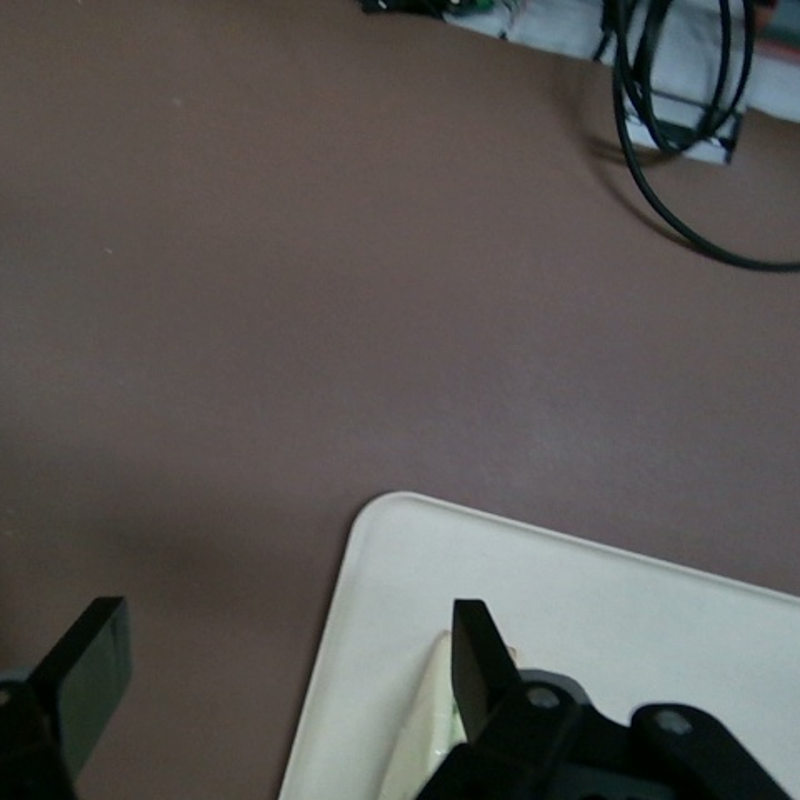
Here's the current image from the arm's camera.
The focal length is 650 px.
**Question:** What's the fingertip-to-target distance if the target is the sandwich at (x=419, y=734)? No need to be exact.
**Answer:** It measures 294 mm.

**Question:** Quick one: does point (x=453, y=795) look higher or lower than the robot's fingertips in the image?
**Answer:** Point (x=453, y=795) is lower in the image.

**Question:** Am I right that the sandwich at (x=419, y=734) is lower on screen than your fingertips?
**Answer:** Yes.

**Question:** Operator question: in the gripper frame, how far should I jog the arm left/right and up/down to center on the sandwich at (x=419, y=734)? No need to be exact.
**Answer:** The gripper should go 62 mm right and 191 mm down.

